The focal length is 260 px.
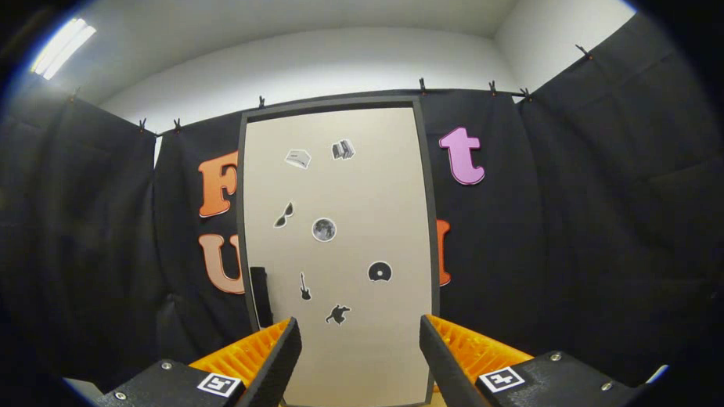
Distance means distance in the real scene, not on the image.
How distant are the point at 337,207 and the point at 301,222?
2.14 inches

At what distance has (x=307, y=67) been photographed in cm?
119.1

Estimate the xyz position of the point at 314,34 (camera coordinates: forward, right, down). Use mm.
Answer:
(1266, -292, -1234)

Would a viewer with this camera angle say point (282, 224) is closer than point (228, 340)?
Yes

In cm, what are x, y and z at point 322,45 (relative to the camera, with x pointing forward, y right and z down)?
(123.1, -22.4, -108.3)

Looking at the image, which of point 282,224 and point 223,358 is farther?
point 282,224

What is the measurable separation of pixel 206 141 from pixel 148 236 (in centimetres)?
57.8

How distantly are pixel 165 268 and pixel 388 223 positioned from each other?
110.4cm

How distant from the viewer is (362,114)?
0.360 m

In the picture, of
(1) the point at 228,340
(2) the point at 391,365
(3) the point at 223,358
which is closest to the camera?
(3) the point at 223,358

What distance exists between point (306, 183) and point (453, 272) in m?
0.728

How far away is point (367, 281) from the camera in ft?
1.076

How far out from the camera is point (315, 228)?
0.338 meters

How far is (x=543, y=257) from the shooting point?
32.51 inches

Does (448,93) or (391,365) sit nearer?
(391,365)

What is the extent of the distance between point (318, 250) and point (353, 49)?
54.61 inches

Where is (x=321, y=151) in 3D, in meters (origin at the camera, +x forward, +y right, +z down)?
(0.354, -0.057, -0.085)

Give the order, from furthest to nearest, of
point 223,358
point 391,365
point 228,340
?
point 228,340 > point 391,365 > point 223,358

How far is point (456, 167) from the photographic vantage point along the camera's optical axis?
0.927 metres

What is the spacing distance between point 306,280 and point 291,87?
1.207 metres

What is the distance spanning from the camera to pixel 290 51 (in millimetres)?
1229

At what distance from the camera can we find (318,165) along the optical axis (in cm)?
35.1

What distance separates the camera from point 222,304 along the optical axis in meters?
0.905
